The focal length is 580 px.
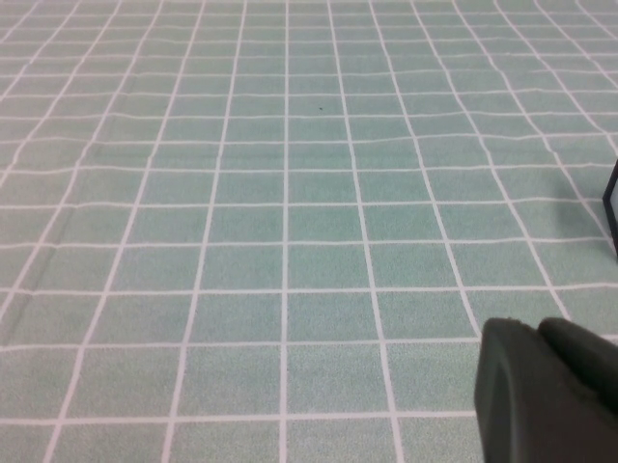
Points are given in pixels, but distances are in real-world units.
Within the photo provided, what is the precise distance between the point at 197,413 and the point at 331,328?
73mm

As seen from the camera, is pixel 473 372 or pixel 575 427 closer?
pixel 575 427

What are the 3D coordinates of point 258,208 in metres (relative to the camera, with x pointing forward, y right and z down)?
(0.349, -0.028, -0.018)

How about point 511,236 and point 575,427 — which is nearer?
point 575,427

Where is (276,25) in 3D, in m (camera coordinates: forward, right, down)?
(0.558, -0.027, -0.204)

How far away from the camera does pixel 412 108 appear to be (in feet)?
1.432

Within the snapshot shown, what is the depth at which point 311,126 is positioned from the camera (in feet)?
1.368

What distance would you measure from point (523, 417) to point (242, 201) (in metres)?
0.292

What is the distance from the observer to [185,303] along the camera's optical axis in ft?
0.968

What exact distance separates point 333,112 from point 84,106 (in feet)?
0.625

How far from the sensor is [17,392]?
0.256 m

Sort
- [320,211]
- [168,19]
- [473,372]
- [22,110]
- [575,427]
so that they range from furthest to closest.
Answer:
1. [168,19]
2. [22,110]
3. [320,211]
4. [473,372]
5. [575,427]

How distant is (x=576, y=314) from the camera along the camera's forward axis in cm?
27.3

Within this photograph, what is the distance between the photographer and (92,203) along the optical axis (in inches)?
14.13

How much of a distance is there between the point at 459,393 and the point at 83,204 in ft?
0.798

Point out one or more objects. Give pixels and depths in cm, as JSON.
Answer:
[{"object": "case", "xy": [613, 206], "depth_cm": 33.1}]

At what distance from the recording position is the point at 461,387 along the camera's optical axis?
25.3 cm

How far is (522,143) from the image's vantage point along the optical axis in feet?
1.305
